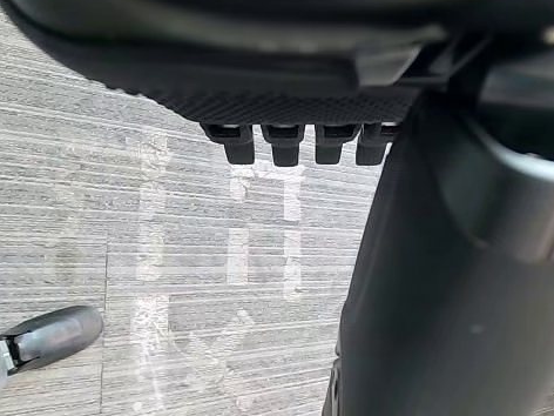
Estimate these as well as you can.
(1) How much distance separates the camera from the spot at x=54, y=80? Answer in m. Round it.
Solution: 0.65 metres
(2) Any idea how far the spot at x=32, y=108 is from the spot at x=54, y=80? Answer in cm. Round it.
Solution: 6 centimetres
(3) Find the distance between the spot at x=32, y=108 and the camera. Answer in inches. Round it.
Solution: 25 inches
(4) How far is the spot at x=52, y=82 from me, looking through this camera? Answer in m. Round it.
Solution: 0.65 metres
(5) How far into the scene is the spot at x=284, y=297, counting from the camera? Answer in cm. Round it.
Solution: 75 centimetres
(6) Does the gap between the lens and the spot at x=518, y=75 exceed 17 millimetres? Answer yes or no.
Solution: yes
